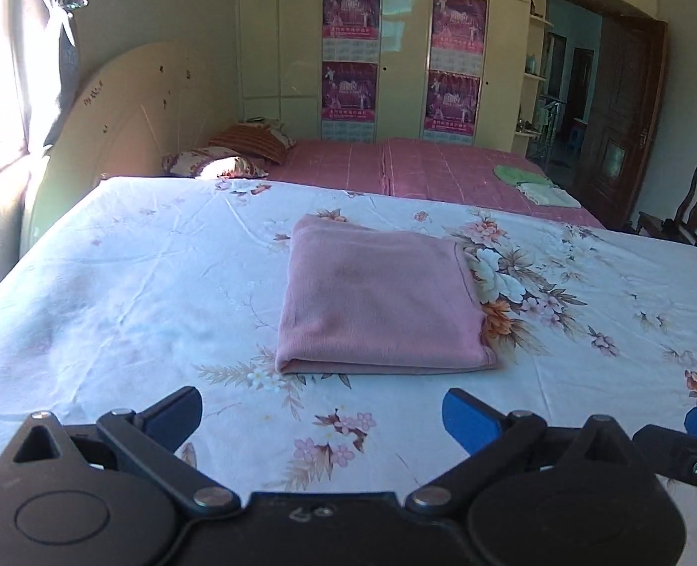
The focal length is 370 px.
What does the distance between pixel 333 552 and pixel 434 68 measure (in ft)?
9.279

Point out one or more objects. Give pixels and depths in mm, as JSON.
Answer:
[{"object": "pink garment", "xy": [379, 304], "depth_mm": 434}, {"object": "bed", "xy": [145, 284], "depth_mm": 471}]

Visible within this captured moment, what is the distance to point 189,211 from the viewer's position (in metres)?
0.638

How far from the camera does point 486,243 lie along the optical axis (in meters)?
0.631

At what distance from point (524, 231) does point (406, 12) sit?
2250 millimetres

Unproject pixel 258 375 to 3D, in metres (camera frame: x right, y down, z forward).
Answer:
(-0.094, 0.098, 0.375)

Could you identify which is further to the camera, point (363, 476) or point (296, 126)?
point (296, 126)

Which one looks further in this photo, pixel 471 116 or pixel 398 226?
pixel 471 116

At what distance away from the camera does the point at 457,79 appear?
7.666 feet

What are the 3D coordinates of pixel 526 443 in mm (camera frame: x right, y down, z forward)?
(45, 39, 77)

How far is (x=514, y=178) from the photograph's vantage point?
1.668 m

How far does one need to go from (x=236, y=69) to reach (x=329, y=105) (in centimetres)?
73.4

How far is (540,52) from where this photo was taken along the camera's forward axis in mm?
2399

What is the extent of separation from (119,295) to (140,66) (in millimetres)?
1184

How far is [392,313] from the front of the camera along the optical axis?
0.427 meters

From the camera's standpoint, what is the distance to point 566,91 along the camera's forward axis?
14.152 ft

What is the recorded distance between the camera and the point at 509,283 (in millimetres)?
541
